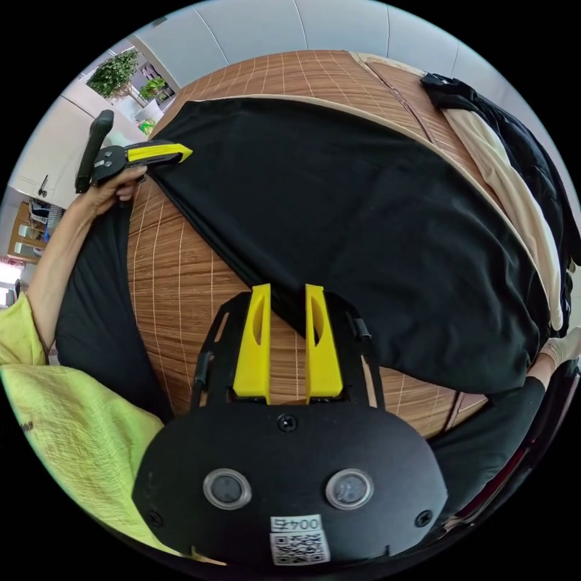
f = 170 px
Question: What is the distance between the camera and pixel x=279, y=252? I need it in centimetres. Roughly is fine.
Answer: 19

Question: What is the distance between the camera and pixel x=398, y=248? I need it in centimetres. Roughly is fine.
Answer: 17

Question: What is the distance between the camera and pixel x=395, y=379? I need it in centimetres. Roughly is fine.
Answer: 17

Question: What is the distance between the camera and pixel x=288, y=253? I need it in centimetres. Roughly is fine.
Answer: 19

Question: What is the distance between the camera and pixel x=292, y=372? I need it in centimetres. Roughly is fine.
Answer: 20

